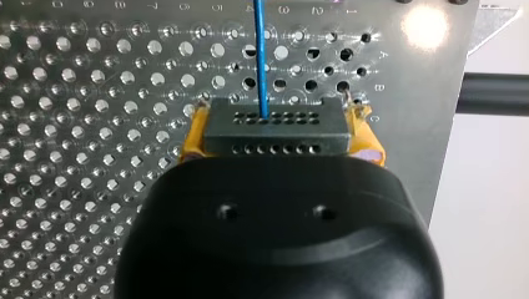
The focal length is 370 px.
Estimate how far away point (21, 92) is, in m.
0.257
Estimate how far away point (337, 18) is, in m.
0.224
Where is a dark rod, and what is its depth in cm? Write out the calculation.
Position in the image: (494, 92)
Endpoints: (492, 113), (494, 73)
Apparent size = √((494 - 492)² + (113 - 73)²) = 40 px
Physical size ≈ 2.8 cm
Depth = focal length × physical size / apparent size = 370 × 2.8 / 40 = 25.9 cm
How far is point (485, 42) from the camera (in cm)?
23.9
